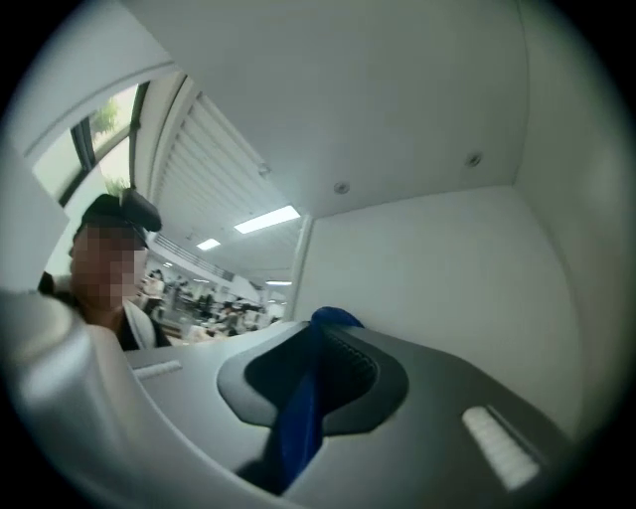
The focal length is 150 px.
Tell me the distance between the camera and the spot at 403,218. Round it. Roughly 0.14 m.
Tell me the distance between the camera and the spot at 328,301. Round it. Roughly 0.15 m.
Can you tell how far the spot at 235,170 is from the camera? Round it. Roughly 1.42 m.
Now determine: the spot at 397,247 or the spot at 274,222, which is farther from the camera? The spot at 274,222.
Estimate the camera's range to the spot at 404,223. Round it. Roughly 0.14 m.
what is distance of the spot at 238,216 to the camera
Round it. Roughly 2.15 m.
